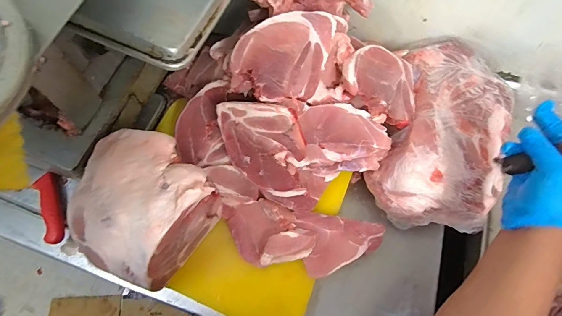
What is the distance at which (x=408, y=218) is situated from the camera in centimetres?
51.5

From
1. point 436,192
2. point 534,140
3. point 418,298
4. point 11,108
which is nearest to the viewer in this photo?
point 11,108

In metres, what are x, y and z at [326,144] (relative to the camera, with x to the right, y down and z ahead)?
(0.071, -0.023, 0.510)

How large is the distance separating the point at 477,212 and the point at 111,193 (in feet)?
1.751

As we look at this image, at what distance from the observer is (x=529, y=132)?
0.392 m

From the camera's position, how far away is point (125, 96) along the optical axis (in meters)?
0.582

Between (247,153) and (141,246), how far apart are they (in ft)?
0.689

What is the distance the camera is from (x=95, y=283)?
134.5 centimetres

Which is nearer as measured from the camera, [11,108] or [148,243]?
[11,108]

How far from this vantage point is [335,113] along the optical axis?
500mm

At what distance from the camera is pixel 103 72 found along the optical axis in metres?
0.566

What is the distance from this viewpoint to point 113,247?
42.5 cm

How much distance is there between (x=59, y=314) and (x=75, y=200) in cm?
108.5

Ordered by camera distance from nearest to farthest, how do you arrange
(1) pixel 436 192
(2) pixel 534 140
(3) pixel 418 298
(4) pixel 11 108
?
1. (4) pixel 11 108
2. (2) pixel 534 140
3. (1) pixel 436 192
4. (3) pixel 418 298

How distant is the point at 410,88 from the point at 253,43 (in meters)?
0.278

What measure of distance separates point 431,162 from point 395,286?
21.8 centimetres

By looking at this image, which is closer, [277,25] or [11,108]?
[11,108]

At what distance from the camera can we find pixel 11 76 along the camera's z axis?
0.245 m

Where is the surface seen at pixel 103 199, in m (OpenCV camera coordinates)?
(-0.242, 0.056, 0.426)

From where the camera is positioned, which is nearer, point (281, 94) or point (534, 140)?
point (534, 140)

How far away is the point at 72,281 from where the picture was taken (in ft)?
4.372

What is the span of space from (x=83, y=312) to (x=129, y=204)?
1113 millimetres

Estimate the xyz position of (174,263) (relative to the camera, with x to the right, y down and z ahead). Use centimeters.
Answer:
(-16.6, 16.4, 49.4)
